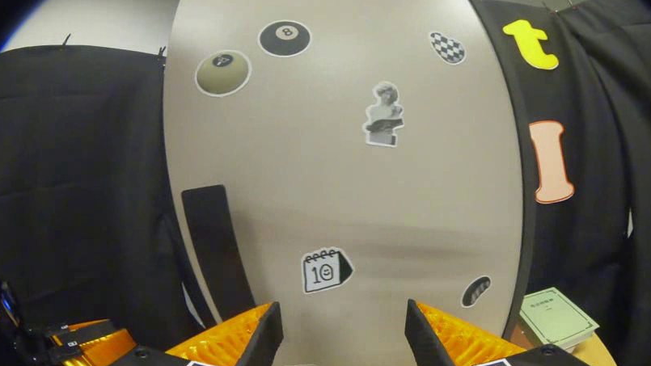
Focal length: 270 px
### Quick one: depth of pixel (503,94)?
22.7 cm

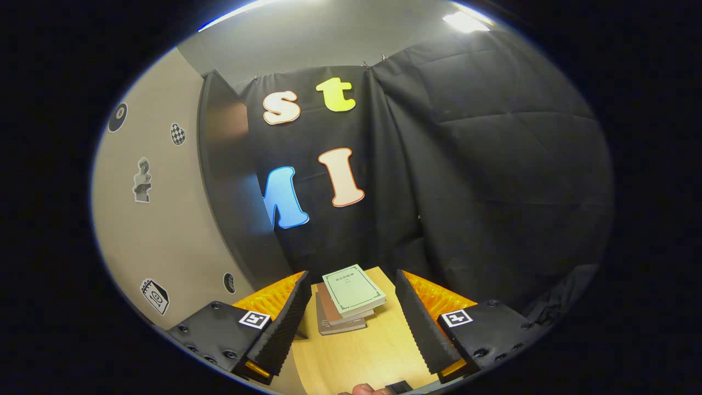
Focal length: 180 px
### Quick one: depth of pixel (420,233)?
83.4 cm

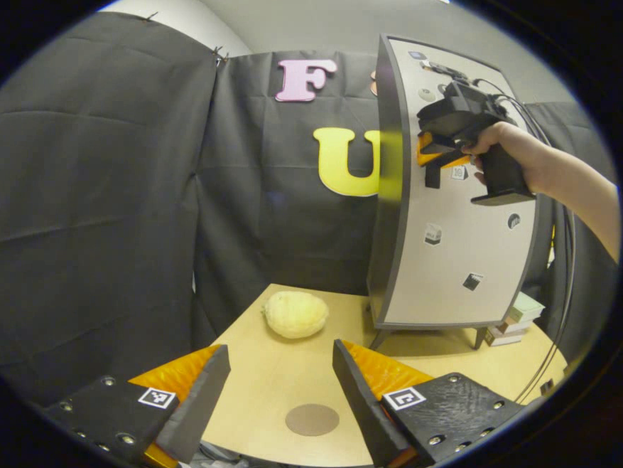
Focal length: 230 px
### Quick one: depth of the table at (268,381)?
44.1 cm

